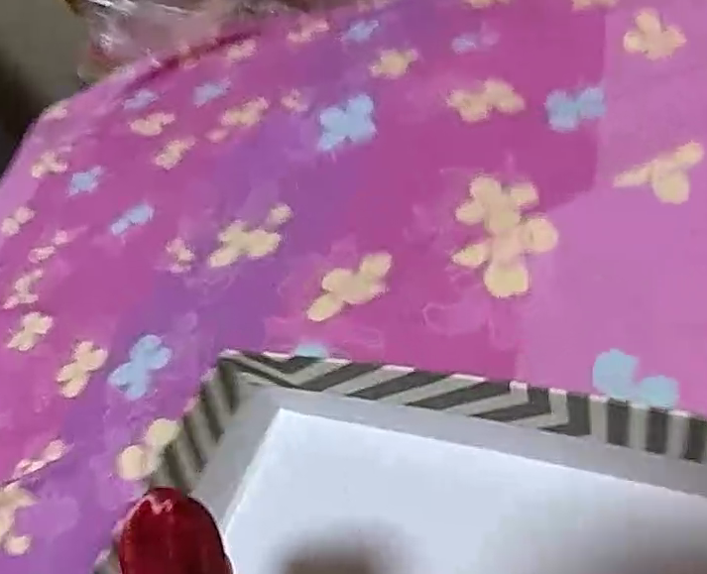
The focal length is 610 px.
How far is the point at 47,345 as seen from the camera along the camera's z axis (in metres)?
0.353

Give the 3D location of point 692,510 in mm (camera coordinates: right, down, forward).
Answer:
(100, 52, 145)

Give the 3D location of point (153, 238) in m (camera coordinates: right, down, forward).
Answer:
(-0.127, -0.034, 0.379)

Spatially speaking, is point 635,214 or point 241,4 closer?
point 635,214

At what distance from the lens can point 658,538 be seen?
14.4cm

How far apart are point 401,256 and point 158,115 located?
1.190ft

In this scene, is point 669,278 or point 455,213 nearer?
point 669,278

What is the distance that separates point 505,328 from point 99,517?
0.608 ft

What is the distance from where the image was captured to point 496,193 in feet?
0.896

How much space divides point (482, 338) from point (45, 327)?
294 mm

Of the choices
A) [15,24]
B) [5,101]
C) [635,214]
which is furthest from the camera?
[5,101]

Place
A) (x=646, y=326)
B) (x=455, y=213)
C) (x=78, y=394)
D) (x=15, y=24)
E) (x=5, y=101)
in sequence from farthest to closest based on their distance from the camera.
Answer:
1. (x=5, y=101)
2. (x=15, y=24)
3. (x=78, y=394)
4. (x=455, y=213)
5. (x=646, y=326)

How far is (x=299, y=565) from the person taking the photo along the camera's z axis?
0.180 meters

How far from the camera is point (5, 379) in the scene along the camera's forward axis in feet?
1.147

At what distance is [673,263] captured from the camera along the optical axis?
7.92 inches

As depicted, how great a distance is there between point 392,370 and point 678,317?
106 mm

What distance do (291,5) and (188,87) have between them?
18.2 centimetres

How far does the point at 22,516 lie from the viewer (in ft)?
0.828

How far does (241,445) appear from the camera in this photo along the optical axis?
0.212 m

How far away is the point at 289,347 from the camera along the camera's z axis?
256mm

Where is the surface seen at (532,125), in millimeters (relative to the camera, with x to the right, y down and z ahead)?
(95, -86, 298)

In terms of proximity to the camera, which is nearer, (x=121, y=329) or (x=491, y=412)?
(x=491, y=412)
